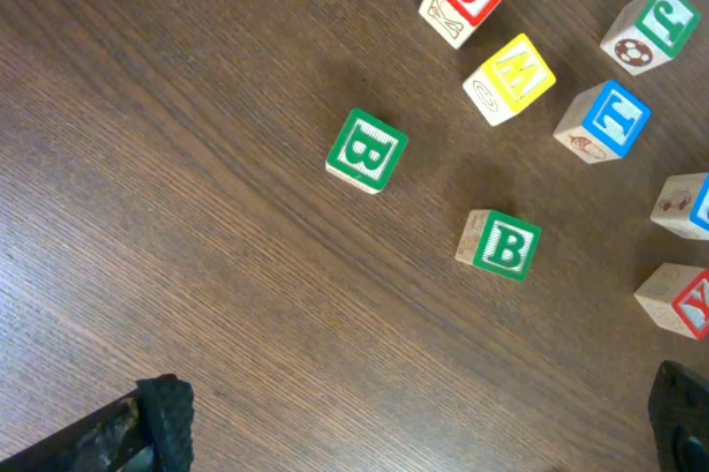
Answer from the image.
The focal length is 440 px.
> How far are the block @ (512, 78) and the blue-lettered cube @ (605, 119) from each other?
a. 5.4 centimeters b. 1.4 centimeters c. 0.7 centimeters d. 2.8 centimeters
a.
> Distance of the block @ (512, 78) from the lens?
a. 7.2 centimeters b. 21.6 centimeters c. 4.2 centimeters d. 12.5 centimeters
b.
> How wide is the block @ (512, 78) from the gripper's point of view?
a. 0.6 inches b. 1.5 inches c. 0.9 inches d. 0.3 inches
b.
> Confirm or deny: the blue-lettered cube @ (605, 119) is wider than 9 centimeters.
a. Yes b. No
b.
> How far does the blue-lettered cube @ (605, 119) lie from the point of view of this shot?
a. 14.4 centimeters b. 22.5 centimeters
b.
